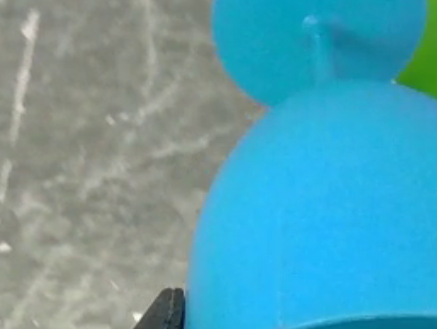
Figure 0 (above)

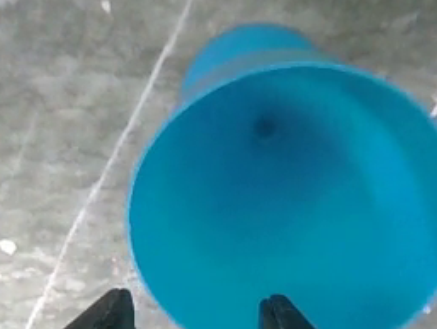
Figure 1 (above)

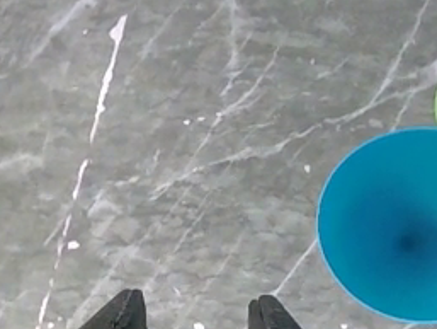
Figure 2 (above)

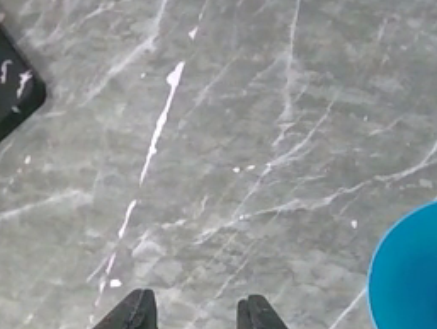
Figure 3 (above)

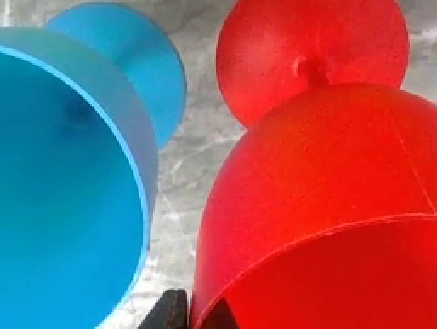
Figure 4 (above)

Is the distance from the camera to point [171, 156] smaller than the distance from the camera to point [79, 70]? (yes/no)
no
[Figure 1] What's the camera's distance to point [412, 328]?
approximately 353 millimetres
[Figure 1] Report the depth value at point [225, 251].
approximately 214 millimetres
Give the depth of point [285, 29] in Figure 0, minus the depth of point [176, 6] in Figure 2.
-275 millimetres
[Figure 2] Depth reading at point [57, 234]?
approximately 491 millimetres
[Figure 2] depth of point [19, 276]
approximately 491 millimetres
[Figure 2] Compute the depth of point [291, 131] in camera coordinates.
approximately 465 millimetres
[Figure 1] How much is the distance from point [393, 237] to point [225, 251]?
approximately 54 millimetres
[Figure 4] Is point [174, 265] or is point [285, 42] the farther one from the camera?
point [174, 265]
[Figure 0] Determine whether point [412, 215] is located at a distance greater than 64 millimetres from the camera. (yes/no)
yes
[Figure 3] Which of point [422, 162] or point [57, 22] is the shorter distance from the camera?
point [422, 162]
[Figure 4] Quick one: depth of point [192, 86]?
approximately 312 millimetres
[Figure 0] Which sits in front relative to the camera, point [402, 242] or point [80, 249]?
point [402, 242]
